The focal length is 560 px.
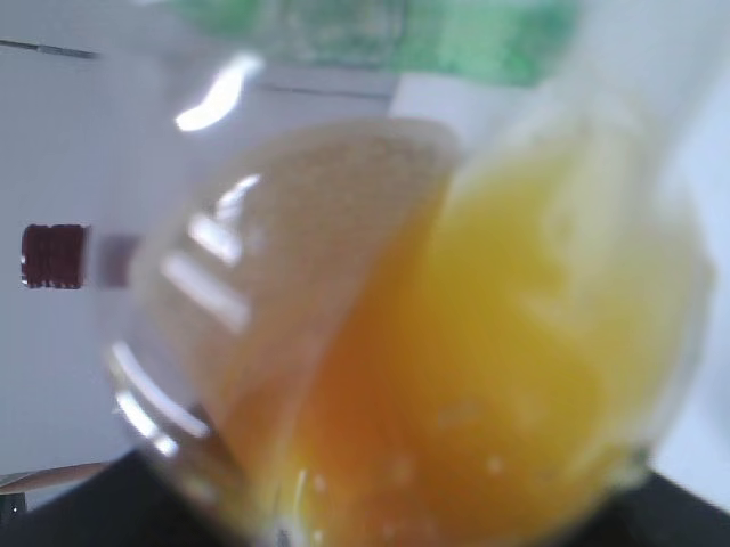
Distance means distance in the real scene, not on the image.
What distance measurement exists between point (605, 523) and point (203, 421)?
61 mm

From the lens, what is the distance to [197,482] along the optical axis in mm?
81

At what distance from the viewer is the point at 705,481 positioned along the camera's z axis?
21.9 cm

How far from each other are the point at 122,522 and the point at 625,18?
0.292 metres

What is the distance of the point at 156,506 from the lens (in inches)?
2.74

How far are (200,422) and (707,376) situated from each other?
0.207 metres

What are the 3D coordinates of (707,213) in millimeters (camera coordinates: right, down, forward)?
(135, -18, 225)

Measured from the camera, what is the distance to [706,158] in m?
0.227

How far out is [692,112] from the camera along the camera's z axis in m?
0.234

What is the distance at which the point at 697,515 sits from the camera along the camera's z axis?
67 millimetres

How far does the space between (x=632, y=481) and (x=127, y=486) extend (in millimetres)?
67

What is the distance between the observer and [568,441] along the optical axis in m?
0.086

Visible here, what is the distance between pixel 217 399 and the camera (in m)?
0.100

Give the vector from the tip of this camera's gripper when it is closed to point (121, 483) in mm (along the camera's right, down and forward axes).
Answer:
(-35, -2, -45)

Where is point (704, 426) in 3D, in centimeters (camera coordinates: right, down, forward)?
(13.2, 6.6, 22.2)

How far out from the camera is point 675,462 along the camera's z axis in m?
0.231

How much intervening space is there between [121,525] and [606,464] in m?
0.064

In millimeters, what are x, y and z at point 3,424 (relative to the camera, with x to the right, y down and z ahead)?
(-314, 144, 486)

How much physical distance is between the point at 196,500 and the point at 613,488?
5.7cm
